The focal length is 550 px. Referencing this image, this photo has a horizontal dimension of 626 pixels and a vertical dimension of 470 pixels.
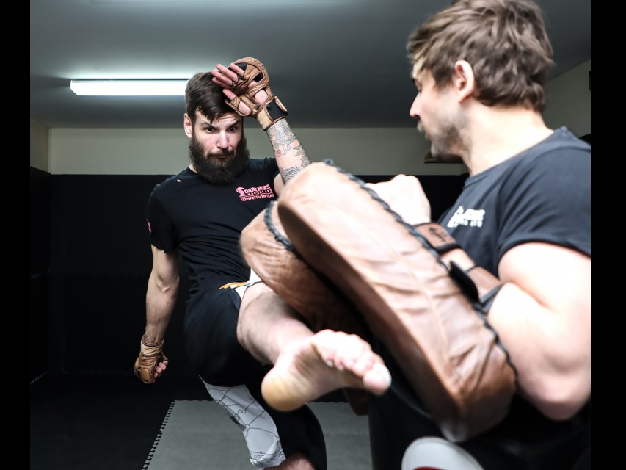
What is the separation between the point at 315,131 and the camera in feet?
23.6

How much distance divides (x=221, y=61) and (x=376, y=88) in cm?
158

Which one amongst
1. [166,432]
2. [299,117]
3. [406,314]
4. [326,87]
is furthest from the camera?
[299,117]

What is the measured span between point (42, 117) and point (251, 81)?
544cm

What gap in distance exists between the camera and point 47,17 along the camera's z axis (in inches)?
143

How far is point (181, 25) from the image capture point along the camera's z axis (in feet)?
12.3

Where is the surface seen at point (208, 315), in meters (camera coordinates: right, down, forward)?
(-0.35, 0.27, 1.83)

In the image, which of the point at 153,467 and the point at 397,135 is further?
the point at 397,135

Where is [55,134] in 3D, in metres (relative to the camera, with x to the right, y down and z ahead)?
(-3.35, -1.30, 7.12)

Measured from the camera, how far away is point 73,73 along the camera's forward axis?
4803mm

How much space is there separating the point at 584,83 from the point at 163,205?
12.6 feet

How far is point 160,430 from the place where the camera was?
4.44m

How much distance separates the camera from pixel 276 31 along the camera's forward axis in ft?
12.8

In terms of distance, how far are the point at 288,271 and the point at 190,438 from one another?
3.79 metres

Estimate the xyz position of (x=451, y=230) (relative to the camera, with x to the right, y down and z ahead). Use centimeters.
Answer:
(24, -1, 94)

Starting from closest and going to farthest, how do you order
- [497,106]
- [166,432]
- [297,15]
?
[497,106] < [297,15] < [166,432]

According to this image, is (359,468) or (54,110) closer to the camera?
(359,468)

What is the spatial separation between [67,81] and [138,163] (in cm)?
210

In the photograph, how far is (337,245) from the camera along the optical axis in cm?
71

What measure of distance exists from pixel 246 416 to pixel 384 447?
1.20m

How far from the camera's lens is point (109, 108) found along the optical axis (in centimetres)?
604

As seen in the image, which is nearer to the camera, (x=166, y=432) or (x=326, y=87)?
(x=166, y=432)

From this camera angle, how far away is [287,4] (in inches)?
135
